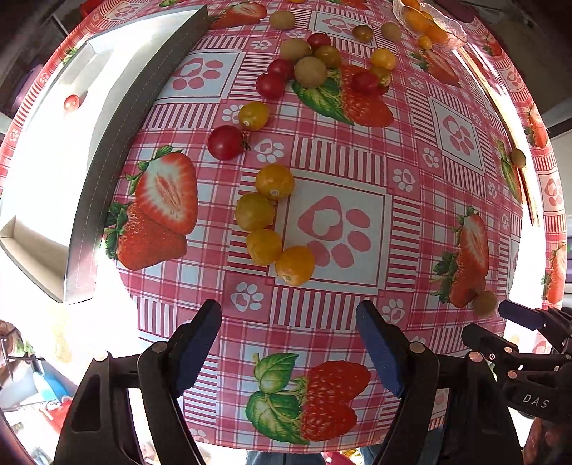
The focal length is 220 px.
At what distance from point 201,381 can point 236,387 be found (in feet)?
0.08

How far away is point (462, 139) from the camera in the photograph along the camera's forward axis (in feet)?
0.49

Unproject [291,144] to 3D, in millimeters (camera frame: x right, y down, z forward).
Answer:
(2, -65, 134)

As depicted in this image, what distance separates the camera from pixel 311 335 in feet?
0.42

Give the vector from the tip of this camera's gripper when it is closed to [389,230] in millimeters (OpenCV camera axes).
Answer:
(68, -44, 5)

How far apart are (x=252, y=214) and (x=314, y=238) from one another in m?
0.04

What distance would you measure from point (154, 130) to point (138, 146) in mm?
16

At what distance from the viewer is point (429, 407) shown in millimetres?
39

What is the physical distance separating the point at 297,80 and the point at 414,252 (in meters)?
0.15

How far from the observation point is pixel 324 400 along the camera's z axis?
0.12 metres

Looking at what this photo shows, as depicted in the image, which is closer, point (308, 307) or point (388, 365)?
point (388, 365)

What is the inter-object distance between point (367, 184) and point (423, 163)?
5.8cm

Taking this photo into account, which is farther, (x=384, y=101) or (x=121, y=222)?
(x=384, y=101)

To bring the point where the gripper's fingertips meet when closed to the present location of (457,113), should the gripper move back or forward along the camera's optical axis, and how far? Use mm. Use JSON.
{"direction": "forward", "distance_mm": 22}

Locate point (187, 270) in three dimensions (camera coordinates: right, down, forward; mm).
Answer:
(-61, 16, 124)

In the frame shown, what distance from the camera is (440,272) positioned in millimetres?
137

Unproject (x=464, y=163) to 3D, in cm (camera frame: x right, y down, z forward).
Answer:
(16.5, -7.5, 14.7)

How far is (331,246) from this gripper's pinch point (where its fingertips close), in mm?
42

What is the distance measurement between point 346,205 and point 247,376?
5.01 inches

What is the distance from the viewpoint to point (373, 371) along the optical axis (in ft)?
0.42

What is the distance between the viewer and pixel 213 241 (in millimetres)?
127

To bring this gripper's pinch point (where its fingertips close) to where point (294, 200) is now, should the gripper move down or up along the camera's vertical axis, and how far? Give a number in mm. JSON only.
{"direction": "up", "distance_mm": 61}

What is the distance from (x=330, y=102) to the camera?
5.45 inches

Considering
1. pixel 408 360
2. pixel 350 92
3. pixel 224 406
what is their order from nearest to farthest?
1. pixel 408 360
2. pixel 224 406
3. pixel 350 92

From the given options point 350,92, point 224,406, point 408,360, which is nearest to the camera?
point 408,360

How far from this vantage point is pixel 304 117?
136mm
